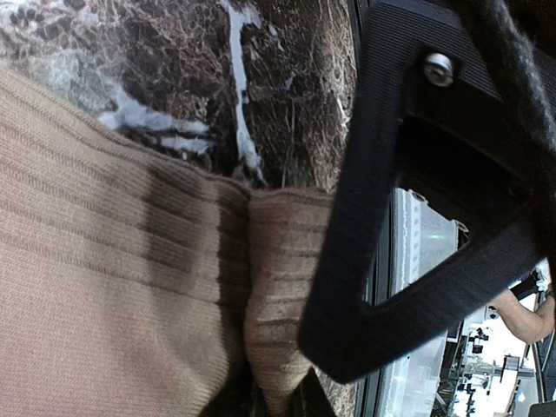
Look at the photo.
As for the surface at (142, 98) and the surface at (353, 51), the farther away is the surface at (353, 51).
The camera depth at the surface at (156, 30) is 7 cm.
The Euclidean distance from the surface at (297, 145) to the surface at (280, 226) measures 5 cm.
As far as I can tell, the surface at (297, 145) is 12 cm from the camera.
In the real scene, the surface at (242, 299) and the surface at (353, 51) are separated by 16 cm, point to point.
Going straight from the surface at (156, 30) to the surface at (142, 98) covers 2 cm.
The surface at (280, 226) lies at roughly 8 cm from the camera.
From where the picture was taken, the surface at (300, 221) is about 8 cm away.
